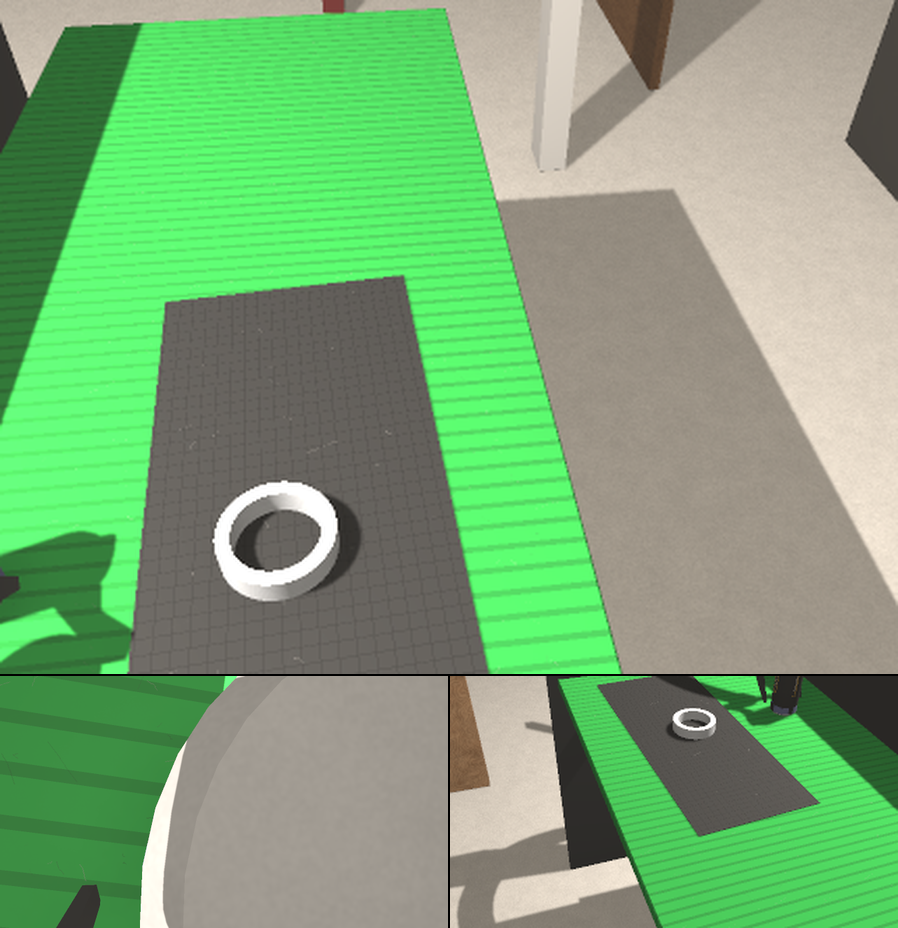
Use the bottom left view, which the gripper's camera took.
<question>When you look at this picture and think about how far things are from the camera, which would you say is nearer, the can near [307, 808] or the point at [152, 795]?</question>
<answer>Depth-wise, of the can near [307, 808] and the point at [152, 795], the nearer is the can near [307, 808].</answer>
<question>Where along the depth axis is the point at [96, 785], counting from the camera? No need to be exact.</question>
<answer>The camera sees the point at [96, 785] at a depth of 6 in.</answer>
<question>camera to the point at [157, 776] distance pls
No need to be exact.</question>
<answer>Relative to the camera, the point at [157, 776] sits at a depth of 6 in.</answer>
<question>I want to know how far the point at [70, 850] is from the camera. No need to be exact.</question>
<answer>The distance from the camera to the point at [70, 850] comes out to 6 in.</answer>
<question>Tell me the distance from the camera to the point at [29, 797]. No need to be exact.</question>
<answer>The point at [29, 797] is at a depth of 6 in.</answer>
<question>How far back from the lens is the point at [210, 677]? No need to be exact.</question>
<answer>The point at [210, 677] lies at roughly 6 in from the camera.</answer>
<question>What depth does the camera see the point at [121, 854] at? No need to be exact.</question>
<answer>In camera coordinates, the point at [121, 854] has a depth of 6 in.</answer>
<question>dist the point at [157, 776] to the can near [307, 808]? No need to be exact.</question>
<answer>The segment joining the point at [157, 776] and the can near [307, 808] has a length of 5 in.</answer>
